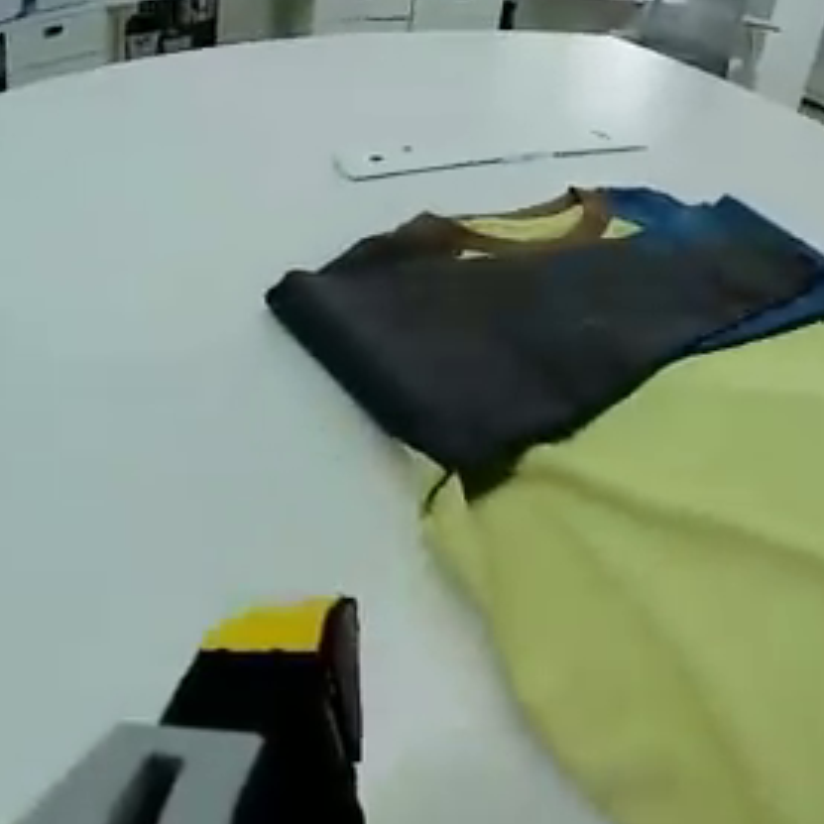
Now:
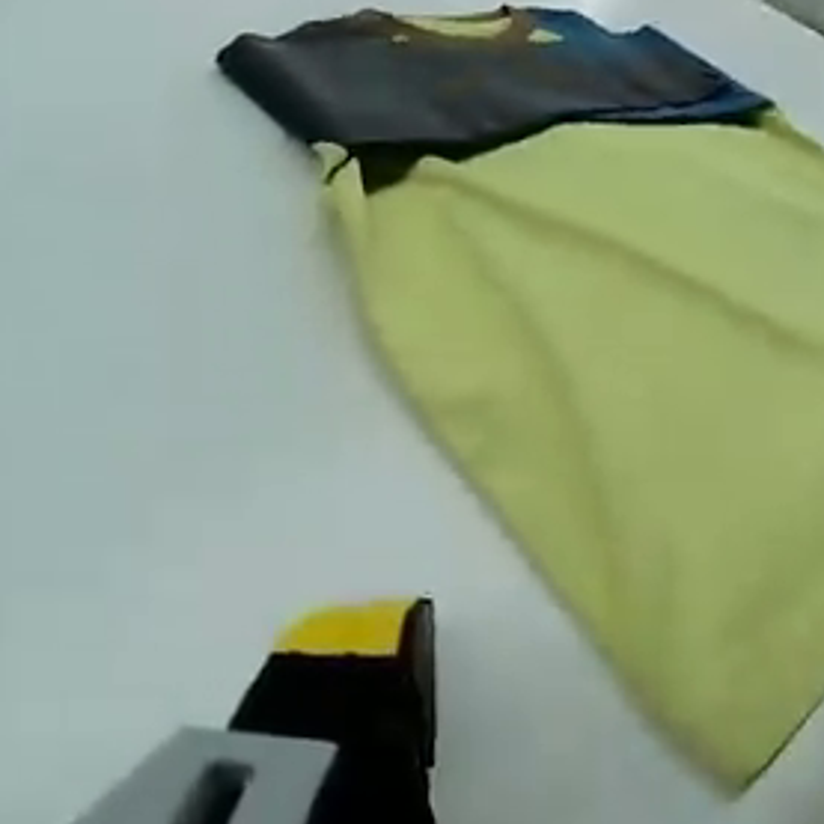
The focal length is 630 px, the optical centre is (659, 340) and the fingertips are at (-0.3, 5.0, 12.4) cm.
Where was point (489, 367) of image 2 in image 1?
[647, 722]
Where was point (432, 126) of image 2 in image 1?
[532, 405]
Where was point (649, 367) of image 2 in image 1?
[806, 691]
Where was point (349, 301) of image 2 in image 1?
[492, 668]
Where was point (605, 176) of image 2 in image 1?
[723, 435]
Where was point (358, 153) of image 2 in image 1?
[459, 467]
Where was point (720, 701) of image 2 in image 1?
out of view
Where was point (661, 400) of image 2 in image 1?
[822, 727]
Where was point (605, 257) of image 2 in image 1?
[741, 554]
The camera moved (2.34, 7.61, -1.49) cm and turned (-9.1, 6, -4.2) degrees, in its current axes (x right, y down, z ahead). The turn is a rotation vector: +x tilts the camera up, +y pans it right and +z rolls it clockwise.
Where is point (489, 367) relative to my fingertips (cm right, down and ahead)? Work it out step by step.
Match in image 1: (647, 722)
Lens distortion: too large to triangulate
Depth ≈ 18.5 cm
Right of the camera = (x - centre x) · depth / focal length = (489 - 659) · 18.5 / 630 = -5.0 cm
Down from the camera = (y - centre y) · depth / focal length = (367 - 340) · 18.5 / 630 = 0.8 cm
From the fingertips = (right, down, depth) - fingertips = (-5.0, 0.8, 18.5) - (-0.3, 5.0, 12.4) = (-4.7, -4.2, 6.1) cm
Would the fingertips close on that exact spot? no
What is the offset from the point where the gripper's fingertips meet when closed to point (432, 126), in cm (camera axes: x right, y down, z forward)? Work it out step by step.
Match in image 1: (532, 405)
Lens distortion: too large to triangulate
Depth ≈ 25.8 cm
Right of the camera ≈ -10.2 cm
Down from the camera ≈ -9.6 cm
From the fingertips = (right, down, depth) - fingertips = (-10.2, -9.6, 25.8) - (-0.3, 5.0, 12.4) = (-9.9, -14.6, 13.4) cm
Would the fingertips close on that exact spot? no
